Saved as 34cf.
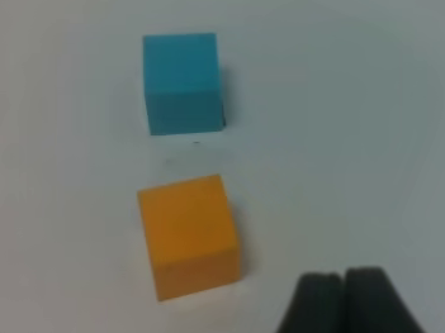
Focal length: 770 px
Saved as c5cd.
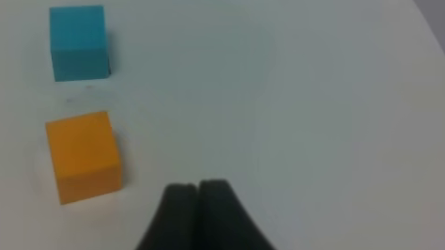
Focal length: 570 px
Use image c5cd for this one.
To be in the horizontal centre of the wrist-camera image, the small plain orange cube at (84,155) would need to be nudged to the right.
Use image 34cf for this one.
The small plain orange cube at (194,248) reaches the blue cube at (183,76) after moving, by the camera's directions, 0.02 m left, 0.08 m up and 0.06 m forward.
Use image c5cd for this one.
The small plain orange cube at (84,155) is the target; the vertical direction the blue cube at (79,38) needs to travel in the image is down.
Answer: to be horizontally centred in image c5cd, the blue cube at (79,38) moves right.
